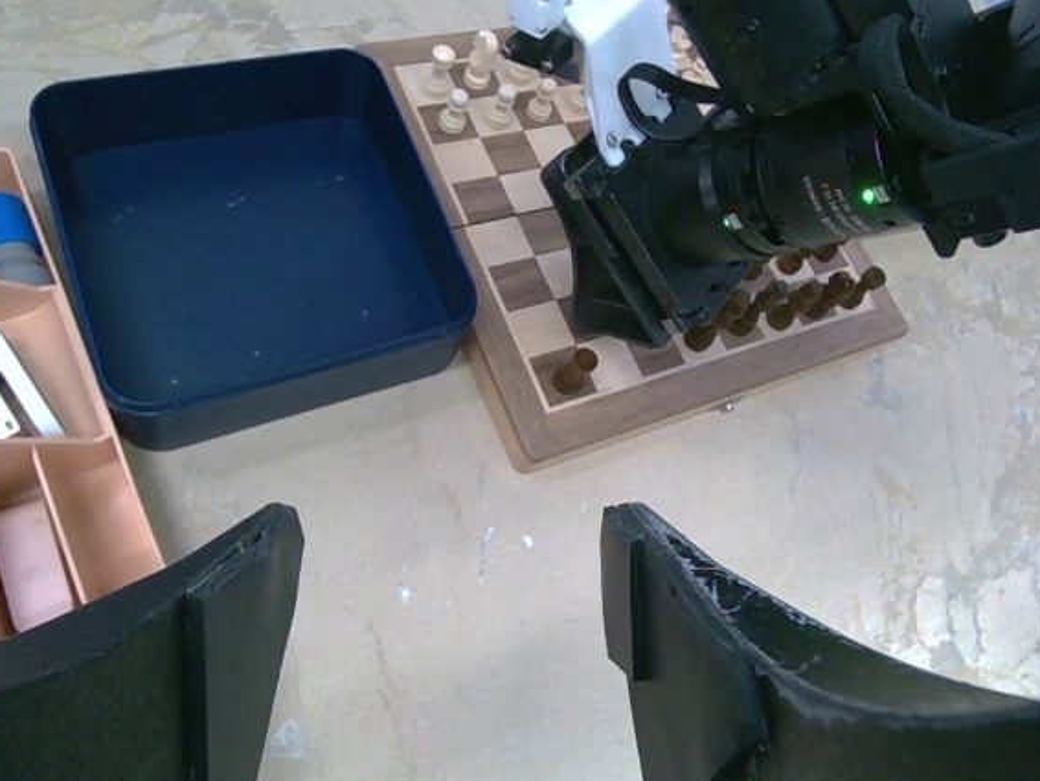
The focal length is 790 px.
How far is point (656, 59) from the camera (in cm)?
33.1
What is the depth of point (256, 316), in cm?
42.9
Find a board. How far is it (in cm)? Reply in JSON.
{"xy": [649, 388], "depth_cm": 44.9}
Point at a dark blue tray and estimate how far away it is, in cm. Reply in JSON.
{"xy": [271, 287], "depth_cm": 43.9}
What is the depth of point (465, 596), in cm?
40.2
